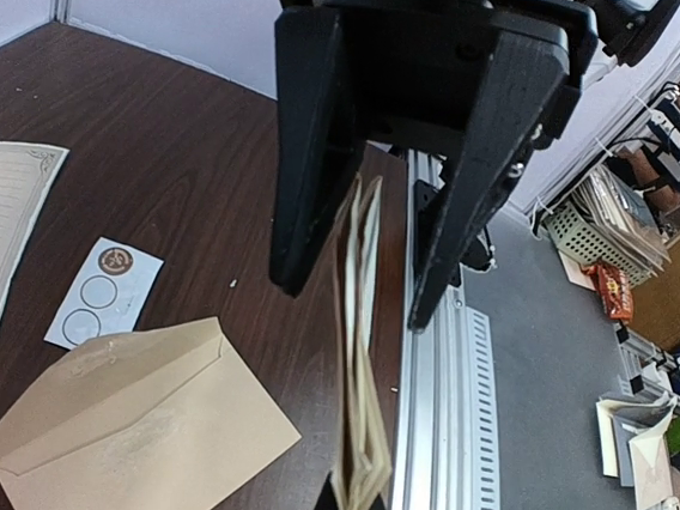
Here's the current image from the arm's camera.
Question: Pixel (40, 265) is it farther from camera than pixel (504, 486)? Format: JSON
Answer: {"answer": false}

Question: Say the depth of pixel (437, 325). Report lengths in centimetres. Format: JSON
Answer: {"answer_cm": 45.0}

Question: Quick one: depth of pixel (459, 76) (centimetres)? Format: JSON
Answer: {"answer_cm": 10.8}

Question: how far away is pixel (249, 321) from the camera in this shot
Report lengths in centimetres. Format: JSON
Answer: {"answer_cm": 35.1}

